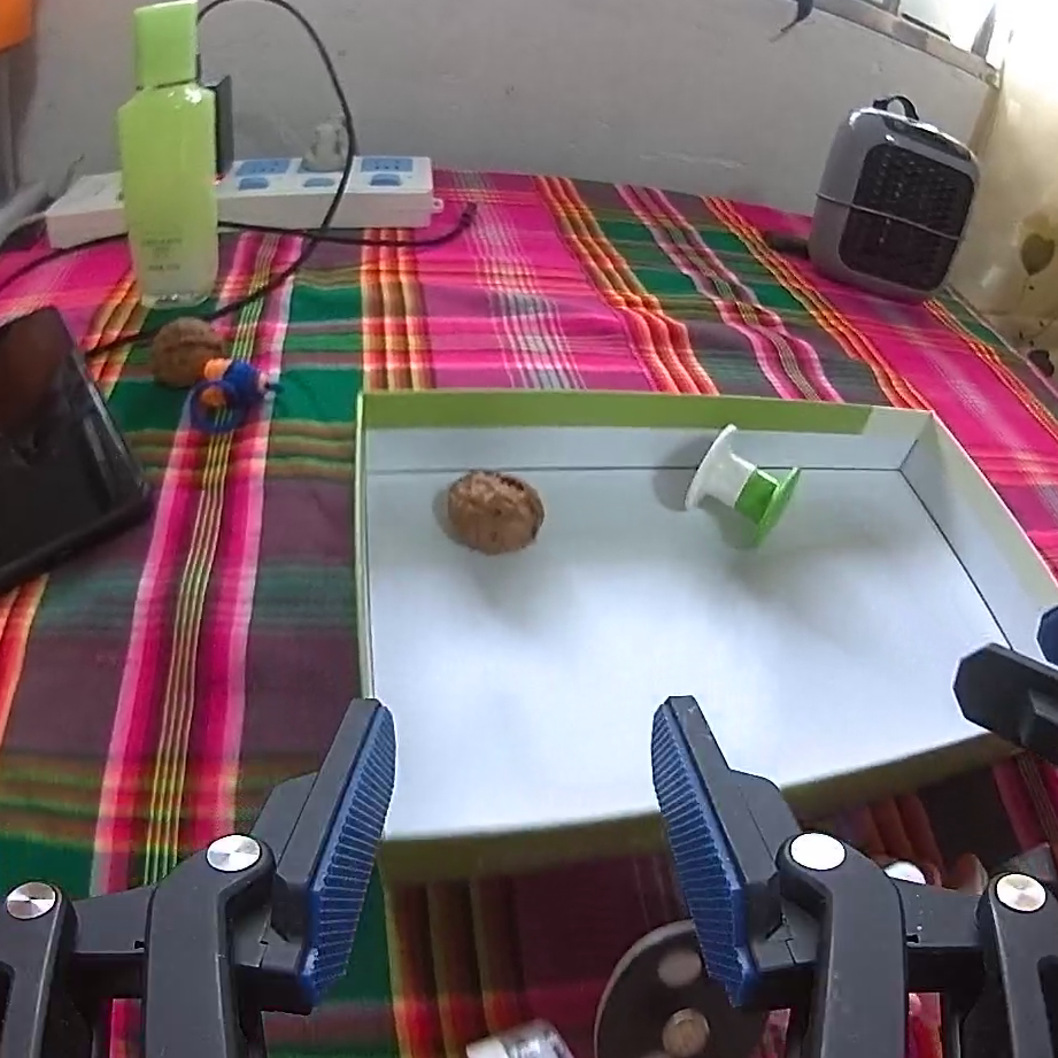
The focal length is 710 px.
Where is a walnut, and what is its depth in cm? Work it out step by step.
Position in the image: (493, 509)
Endpoints: (447, 504), (541, 523)
Size in pixels = √((541 - 447)² + (523 - 504)²) = 96 px
True size ≈ 3.0 cm
Depth = focal length · true size / size in pixels = 710 · 3.0 / 96 = 22.2 cm
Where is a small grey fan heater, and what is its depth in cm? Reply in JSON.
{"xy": [895, 198], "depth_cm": 39.4}
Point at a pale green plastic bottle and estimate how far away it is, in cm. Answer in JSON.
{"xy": [167, 121], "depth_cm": 24.9}
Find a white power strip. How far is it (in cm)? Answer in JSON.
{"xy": [391, 187], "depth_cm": 38.8}
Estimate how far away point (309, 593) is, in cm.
20.9
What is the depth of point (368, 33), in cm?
46.1
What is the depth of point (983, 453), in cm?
32.5
